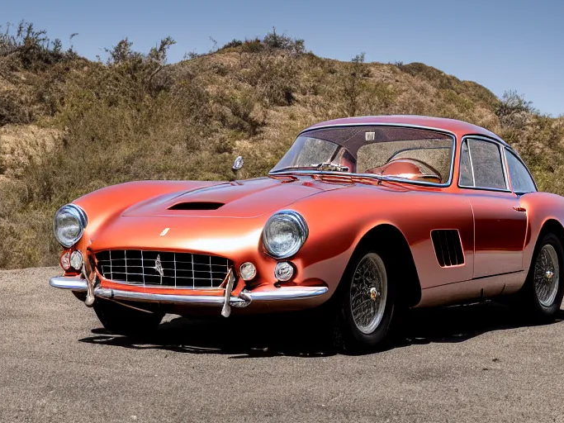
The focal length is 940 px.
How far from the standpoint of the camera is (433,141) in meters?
7.25

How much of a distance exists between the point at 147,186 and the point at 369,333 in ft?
6.37

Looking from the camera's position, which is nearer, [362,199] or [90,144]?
[362,199]

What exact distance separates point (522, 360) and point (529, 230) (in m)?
1.79

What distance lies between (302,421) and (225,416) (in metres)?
0.32

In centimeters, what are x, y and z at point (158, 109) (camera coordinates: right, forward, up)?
(-286, 2169, 236)

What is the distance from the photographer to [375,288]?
575 cm

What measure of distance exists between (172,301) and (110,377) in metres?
0.74

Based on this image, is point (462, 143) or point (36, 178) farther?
point (36, 178)

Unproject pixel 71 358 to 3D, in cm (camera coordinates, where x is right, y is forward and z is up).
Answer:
(-115, 512, -81)

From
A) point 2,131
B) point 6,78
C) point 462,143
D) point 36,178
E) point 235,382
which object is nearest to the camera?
point 235,382

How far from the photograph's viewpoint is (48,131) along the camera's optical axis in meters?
22.5

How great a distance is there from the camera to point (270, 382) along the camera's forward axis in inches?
183

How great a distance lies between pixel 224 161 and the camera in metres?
20.2

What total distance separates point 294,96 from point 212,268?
24.3m

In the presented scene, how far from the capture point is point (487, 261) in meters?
6.64

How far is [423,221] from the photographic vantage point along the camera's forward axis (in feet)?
19.6

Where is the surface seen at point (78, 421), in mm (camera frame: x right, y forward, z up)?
(-804, 3686, -830)

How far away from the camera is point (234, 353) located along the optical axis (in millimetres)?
5532

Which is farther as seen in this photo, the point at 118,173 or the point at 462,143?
the point at 118,173

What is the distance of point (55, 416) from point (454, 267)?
328 centimetres

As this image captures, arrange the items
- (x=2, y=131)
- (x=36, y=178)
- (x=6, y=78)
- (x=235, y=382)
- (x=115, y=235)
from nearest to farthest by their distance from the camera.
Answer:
1. (x=235, y=382)
2. (x=115, y=235)
3. (x=36, y=178)
4. (x=2, y=131)
5. (x=6, y=78)

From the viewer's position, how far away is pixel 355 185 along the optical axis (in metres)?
6.24
